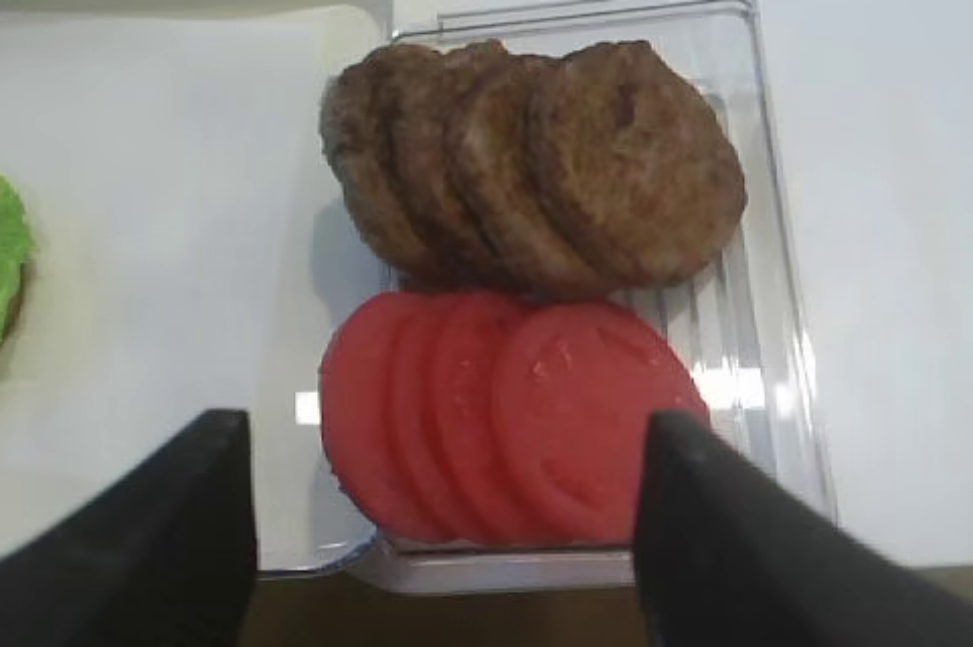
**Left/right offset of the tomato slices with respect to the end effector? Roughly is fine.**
Right 2 cm.

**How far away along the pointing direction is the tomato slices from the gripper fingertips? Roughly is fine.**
16 cm.

